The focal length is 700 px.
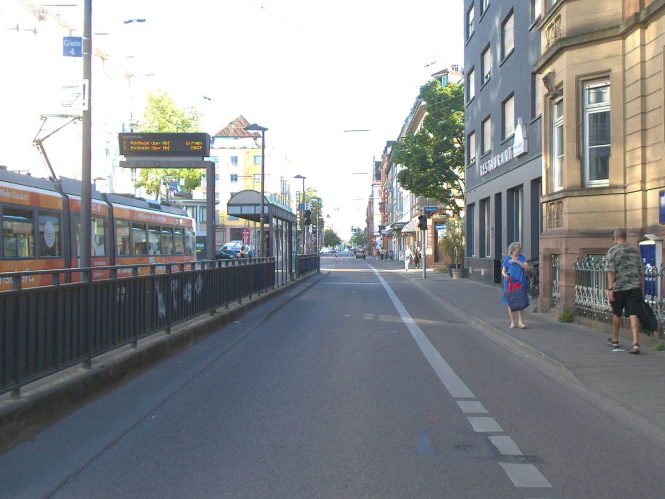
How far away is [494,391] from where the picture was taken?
780 centimetres

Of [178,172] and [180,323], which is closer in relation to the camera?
[180,323]

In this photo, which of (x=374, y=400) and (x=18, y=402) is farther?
(x=374, y=400)

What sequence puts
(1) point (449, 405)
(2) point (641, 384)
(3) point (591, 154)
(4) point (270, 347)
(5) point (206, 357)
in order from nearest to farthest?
1. (1) point (449, 405)
2. (2) point (641, 384)
3. (5) point (206, 357)
4. (4) point (270, 347)
5. (3) point (591, 154)

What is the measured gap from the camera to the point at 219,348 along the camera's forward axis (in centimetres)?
1081

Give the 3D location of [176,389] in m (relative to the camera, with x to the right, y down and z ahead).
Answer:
(-1.71, 1.46, 7.74)

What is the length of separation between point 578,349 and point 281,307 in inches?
350

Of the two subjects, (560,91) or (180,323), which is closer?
(180,323)

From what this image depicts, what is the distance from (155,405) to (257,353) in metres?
3.62

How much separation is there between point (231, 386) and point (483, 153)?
21.8 metres

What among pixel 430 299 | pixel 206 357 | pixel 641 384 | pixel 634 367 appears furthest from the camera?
pixel 430 299

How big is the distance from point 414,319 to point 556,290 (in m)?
3.31

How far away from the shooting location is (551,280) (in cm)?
1581

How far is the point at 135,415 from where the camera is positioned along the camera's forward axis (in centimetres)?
658

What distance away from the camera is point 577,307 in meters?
14.1

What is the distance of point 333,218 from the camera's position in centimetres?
7363

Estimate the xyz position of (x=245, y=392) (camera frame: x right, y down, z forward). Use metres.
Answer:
(-0.96, 1.51, 7.76)

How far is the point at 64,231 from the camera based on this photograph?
1920cm

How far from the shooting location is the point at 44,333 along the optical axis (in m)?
5.78

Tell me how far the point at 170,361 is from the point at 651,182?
30.0ft

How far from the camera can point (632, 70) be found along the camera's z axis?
13171mm

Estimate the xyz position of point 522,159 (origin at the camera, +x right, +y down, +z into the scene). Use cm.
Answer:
(610, -276, 2209)

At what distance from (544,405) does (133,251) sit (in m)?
20.0
